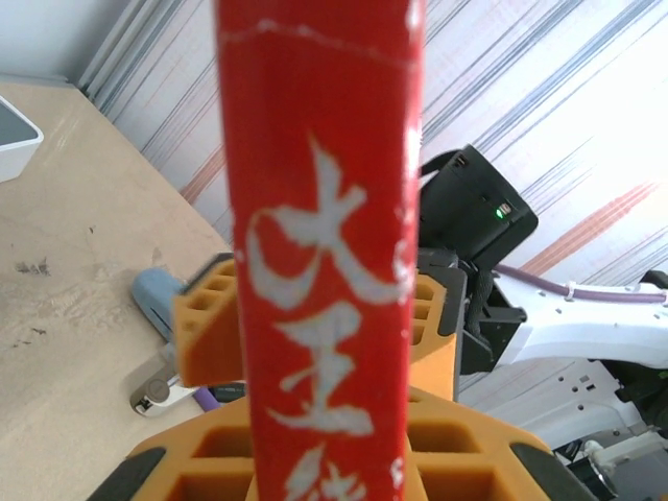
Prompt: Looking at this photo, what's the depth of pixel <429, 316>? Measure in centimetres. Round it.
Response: 16 centimetres

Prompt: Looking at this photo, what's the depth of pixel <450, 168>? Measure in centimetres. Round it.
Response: 23 centimetres

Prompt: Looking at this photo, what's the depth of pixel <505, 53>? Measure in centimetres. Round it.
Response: 60 centimetres

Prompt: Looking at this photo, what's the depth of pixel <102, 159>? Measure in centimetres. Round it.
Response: 62 centimetres

